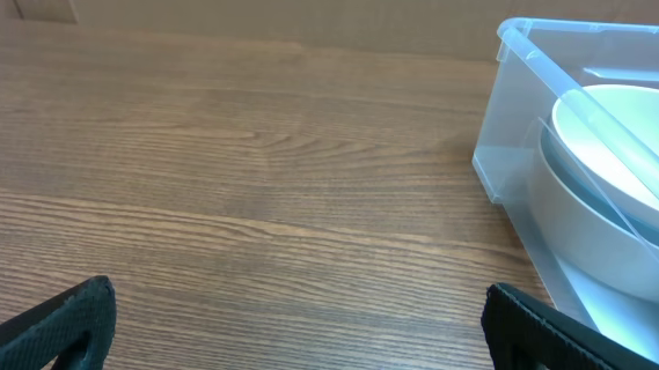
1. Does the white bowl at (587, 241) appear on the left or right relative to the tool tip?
right
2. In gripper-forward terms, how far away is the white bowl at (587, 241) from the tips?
approx. 129 mm
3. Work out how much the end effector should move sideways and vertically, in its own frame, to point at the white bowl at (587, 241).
190 mm to the right, 83 mm down
